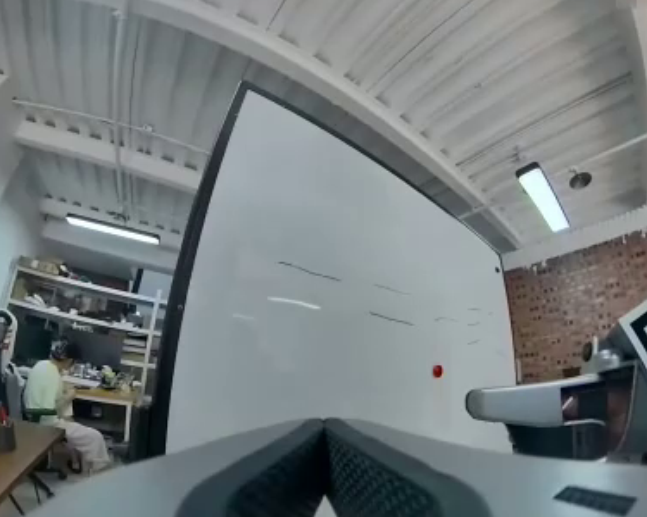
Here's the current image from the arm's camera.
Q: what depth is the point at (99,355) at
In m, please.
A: about 2.562 m
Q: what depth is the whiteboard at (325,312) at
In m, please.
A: about 0.462 m
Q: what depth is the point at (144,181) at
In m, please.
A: about 2.937 m
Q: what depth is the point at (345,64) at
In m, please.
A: about 1.687 m
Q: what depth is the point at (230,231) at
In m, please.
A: about 0.407 m
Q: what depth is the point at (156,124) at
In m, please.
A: about 2.150 m
